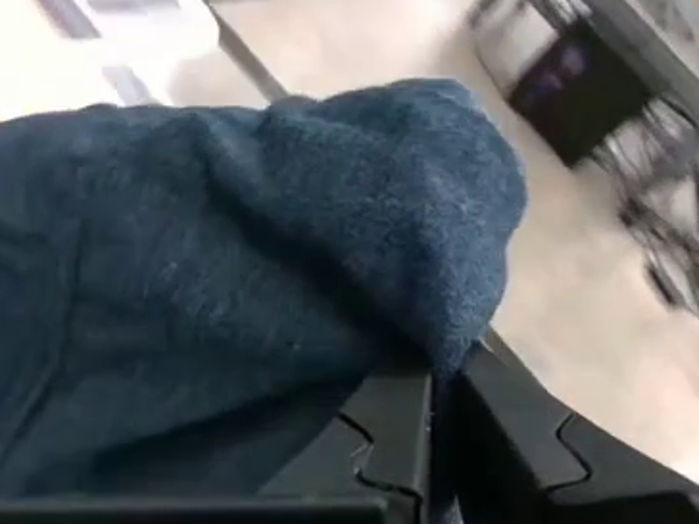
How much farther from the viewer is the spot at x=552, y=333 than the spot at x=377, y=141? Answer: 77.0 in
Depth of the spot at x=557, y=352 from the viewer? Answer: 79.7 in
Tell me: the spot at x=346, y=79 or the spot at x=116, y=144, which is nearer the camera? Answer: the spot at x=116, y=144
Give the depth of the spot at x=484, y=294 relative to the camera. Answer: 4.0 in
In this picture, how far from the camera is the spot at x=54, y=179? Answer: 4.9 in
